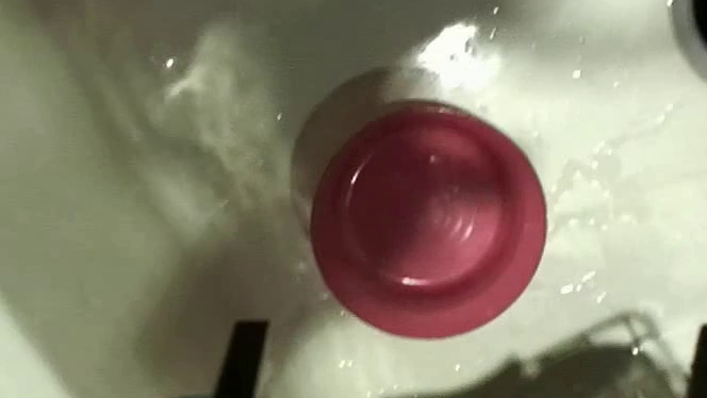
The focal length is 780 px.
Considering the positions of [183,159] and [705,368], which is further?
[183,159]

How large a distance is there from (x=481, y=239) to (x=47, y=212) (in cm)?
21.9

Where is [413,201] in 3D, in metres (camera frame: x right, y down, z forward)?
(0.032, 0.002, 0.422)

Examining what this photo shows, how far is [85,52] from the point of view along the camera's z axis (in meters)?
0.394

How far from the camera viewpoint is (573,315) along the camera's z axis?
1.492ft

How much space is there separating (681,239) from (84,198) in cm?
31.9

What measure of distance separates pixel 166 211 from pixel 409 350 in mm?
166

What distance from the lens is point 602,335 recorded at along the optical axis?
1.492ft

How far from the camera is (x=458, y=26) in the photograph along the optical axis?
42.8 cm

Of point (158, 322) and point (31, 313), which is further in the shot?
point (158, 322)

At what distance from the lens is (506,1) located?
0.424 m

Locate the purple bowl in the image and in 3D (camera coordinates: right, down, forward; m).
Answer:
(428, 217), at (0.040, 0.010, 0.422)

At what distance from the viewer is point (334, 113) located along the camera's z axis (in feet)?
1.443

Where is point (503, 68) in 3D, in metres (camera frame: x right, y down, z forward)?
(0.080, -0.069, 0.431)

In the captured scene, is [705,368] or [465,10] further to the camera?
[465,10]

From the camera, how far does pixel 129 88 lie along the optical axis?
0.418 metres

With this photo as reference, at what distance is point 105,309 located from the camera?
1.107ft

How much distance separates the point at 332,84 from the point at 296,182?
0.058m
